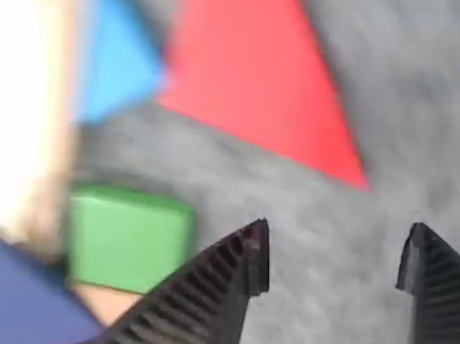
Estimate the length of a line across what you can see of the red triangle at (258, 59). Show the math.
Real size ≈ 5.2 cm
Endpoints: (158, 97), (314, 39)
Size in the image = sqrt((314 - 158)^2 + (97 - 39)^2) = 166 px
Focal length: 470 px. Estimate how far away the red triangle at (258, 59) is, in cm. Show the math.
Distance from the camera = focal length * real size / size in the image = 470 * 5.2 / 166 = 14.7 cm
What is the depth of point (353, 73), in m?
0.149
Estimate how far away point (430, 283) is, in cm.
10.1
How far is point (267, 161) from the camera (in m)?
0.159
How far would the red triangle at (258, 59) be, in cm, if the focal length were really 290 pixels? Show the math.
Distance from the camera = focal length * real size / size in the image = 290 * 5.2 / 166 = 9.1 cm
